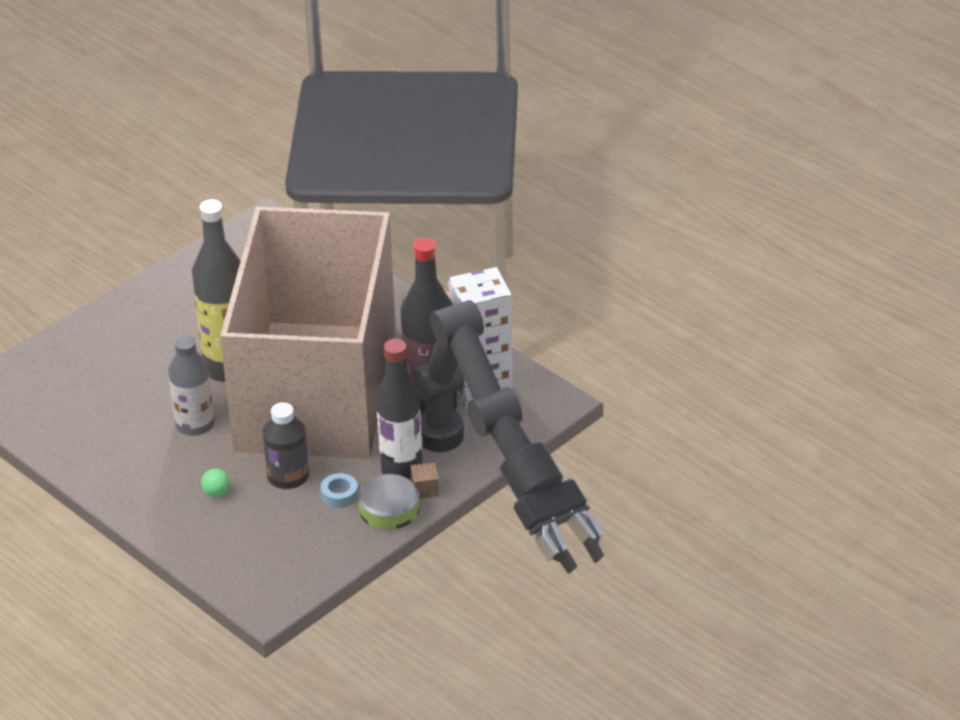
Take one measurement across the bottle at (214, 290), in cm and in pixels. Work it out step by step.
True span ≈ 5.4 cm
Opposite edges: (194, 288), (231, 292)
Span in pixels = √((231 − 194)² + (292 − 288)²) = 37 px
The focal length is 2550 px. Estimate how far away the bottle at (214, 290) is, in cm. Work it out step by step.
Distance = focal length × true span ÷ span in pixels = 2550 × 5.4 ÷ 37 = 372.2 cm
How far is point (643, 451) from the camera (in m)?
5.00
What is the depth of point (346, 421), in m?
3.65
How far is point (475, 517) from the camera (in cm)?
486.4
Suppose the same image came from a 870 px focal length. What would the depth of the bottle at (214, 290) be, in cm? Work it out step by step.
Distance = focal length × true span ÷ span in pixels = 870 × 5.4 ÷ 37 = 127.0 cm
